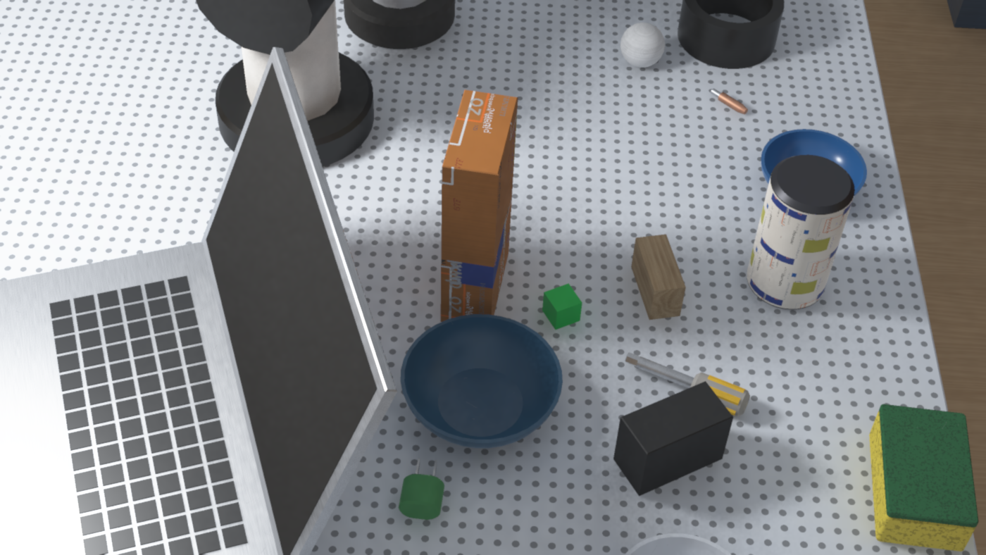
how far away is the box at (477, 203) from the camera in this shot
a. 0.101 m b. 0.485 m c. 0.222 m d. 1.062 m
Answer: d. 1.062 m
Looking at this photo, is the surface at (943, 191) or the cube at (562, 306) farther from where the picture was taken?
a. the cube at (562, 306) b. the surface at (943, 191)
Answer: b. the surface at (943, 191)
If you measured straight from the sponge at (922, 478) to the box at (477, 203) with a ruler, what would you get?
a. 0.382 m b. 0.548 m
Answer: a. 0.382 m
